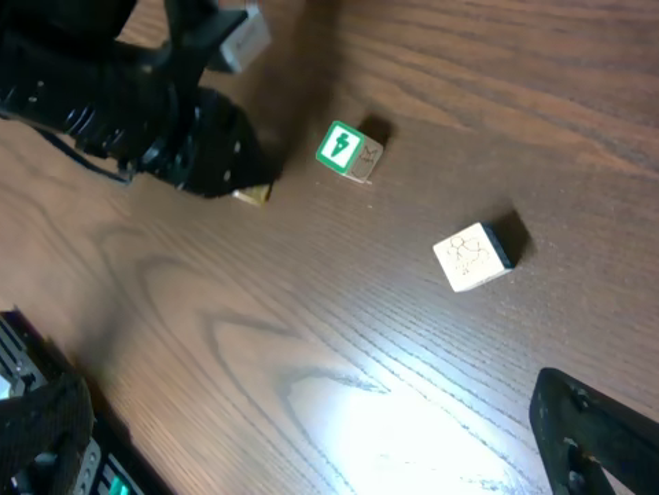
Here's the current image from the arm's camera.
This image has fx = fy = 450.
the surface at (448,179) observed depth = 295 millimetres
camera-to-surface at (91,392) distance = 488 millimetres
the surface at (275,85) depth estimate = 377 millimetres
